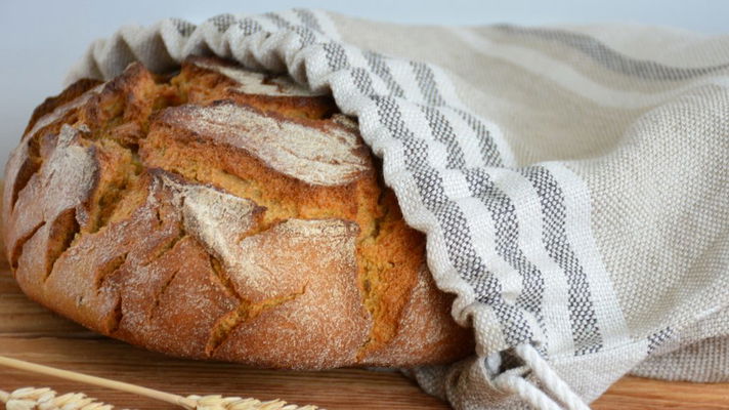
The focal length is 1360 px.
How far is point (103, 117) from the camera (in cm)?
66.7
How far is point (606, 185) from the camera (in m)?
0.643
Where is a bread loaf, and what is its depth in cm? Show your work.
Location: (219, 226)
Endpoints: (14, 152), (469, 332)
Size in pixels = sqrt((469 - 14)^2 + (332 - 152)^2) = 489 px
Actual size ≈ 22.0 cm
Distance = focal length * actual size / size in pixels = 1360 * 22.0 / 489 = 61.2 cm
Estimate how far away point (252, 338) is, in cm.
59.1
